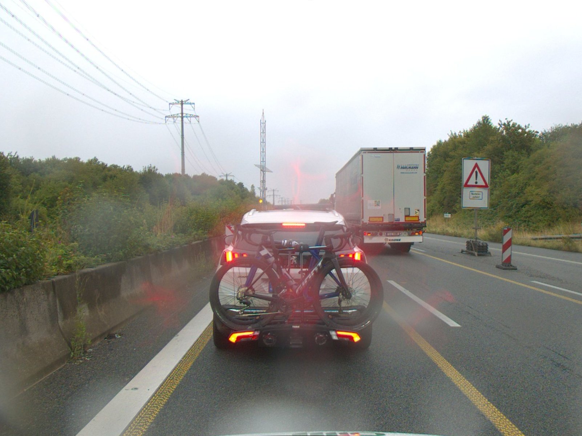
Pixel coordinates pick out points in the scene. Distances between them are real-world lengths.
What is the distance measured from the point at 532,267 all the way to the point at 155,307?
12551mm

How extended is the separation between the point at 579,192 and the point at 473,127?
99.9 feet

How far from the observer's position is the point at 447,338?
738cm

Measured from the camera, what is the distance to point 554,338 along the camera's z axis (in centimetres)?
743

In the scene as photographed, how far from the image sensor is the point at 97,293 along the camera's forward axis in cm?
748

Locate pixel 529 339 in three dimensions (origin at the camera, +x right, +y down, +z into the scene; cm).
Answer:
(300, 146, 734)

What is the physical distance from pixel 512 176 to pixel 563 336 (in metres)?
41.8

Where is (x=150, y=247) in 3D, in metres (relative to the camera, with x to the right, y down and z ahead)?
(-2.43, 0.48, 10.21)

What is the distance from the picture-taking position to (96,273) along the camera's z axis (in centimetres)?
752

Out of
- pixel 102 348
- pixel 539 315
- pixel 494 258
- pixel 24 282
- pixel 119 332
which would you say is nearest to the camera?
pixel 24 282

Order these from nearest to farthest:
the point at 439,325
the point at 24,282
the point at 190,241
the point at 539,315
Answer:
1. the point at 24,282
2. the point at 439,325
3. the point at 539,315
4. the point at 190,241

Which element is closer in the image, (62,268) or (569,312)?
(62,268)

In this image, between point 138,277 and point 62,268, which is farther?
point 138,277

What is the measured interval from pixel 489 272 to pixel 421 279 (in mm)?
2928

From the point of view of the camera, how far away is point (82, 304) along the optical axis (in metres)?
6.55

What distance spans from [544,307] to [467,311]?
1568 mm

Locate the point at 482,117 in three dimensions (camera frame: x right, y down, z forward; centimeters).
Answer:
(2181, -1097, 6638)

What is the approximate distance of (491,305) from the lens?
10244 mm

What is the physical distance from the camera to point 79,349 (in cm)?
620

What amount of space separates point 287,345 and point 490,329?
3724mm

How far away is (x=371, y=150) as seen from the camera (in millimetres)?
22583

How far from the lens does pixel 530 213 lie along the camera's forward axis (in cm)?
4109

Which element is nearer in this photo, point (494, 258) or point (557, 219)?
point (494, 258)
